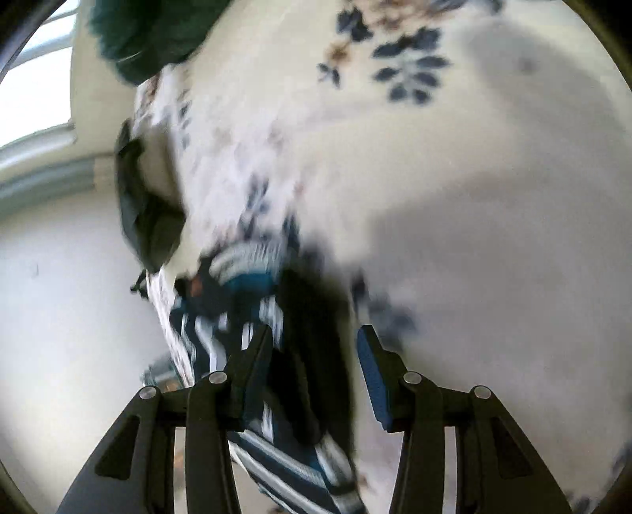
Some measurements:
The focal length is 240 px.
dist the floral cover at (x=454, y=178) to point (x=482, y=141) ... 2.0 centimetres
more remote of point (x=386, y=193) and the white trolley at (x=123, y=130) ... not found
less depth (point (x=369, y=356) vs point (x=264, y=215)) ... point (x=369, y=356)
